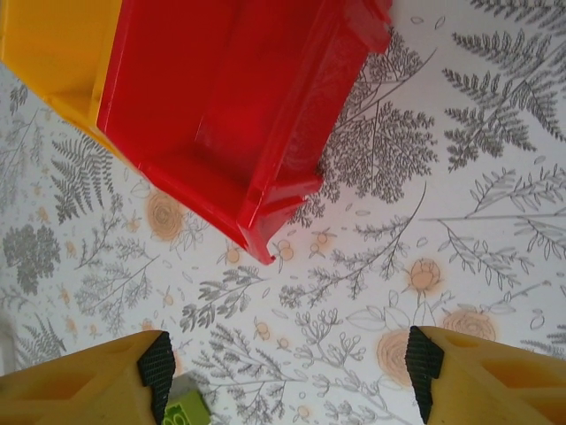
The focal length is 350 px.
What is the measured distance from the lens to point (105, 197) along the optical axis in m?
0.334

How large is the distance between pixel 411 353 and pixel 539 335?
0.139 metres

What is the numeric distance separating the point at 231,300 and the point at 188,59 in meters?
0.180

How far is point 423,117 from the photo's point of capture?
0.194 meters

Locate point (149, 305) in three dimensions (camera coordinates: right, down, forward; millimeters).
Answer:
(-130, 88, 327)

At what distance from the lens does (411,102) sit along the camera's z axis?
0.195 metres

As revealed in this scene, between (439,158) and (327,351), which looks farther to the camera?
(327,351)

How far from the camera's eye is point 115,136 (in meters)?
0.214

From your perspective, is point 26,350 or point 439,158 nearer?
point 439,158

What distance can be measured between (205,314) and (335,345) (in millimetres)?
116

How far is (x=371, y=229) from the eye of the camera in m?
0.217

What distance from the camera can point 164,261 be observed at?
308mm

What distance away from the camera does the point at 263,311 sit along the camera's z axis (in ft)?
0.869

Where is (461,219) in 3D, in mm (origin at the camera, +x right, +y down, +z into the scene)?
(98, 4, 192)

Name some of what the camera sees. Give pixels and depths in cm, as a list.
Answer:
- glossy red bin [221, 97]: 25.2 cm
- fern-printed table [460, 177]: 18.9 cm
- yellow bin [44, 44]: 25.3 cm

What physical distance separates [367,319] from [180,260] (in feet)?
0.537

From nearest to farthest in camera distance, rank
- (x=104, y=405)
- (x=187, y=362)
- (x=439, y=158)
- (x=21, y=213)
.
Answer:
(x=104, y=405), (x=439, y=158), (x=187, y=362), (x=21, y=213)

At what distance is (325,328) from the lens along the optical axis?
242 mm
